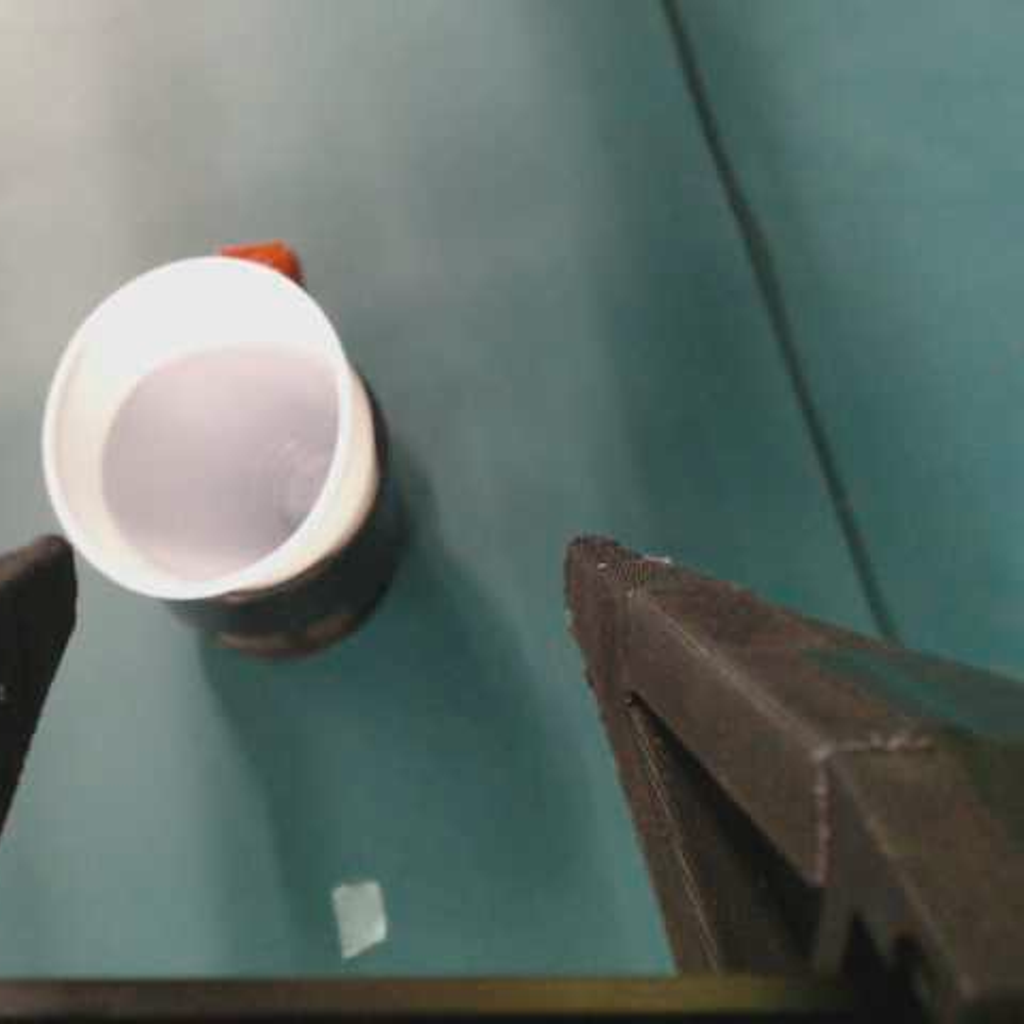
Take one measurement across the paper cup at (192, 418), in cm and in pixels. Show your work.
True size ≈ 10.9 cm
Opposite edges: (123, 287), (315, 648)
Size in pixels = √((315 - 123)² + (648 - 287)²) = 409 px
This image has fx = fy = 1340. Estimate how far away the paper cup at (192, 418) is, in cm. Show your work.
Distance = focal length × true size / size in pixels = 1340 × 10.9 / 409 = 35.7 cm
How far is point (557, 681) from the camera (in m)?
0.360
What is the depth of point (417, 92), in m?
0.432
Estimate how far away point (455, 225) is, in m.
0.414
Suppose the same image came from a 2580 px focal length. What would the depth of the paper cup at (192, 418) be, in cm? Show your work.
Distance = focal length × true size / size in pixels = 2580 × 10.9 / 409 = 68.8 cm
